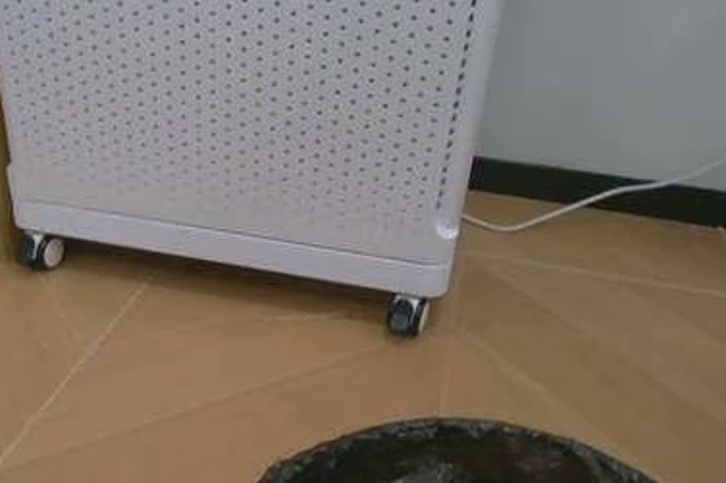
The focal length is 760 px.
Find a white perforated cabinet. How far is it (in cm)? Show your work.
Position in the image: (245, 64)
Edge pixels: (2, 100), (482, 100)
Size in pixels = 482 - 2 = 480 px
True size: about 54.7 cm
Depth = focal length * true size / size in pixels = 760 * 54.7 / 480 = 86.6 cm
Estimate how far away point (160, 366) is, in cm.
85.4
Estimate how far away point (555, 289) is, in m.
1.039
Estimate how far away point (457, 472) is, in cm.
40.7
